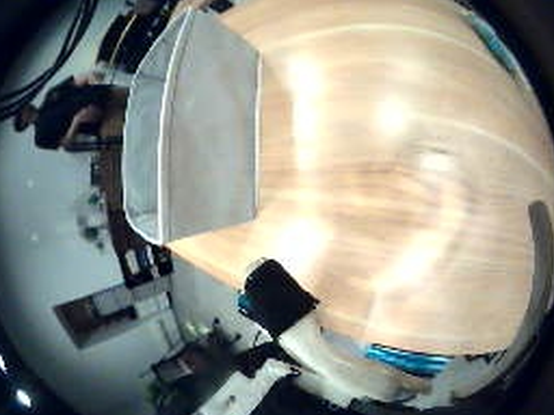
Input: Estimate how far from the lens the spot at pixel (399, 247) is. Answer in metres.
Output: 0.172 metres
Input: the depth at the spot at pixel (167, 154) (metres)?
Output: 0.135 metres
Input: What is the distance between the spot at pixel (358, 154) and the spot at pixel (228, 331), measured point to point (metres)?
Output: 2.289 metres
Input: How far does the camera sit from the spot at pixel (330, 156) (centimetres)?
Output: 20.6 centimetres
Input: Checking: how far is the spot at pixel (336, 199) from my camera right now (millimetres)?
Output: 208 millimetres
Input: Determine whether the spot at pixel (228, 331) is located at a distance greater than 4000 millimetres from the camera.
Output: no
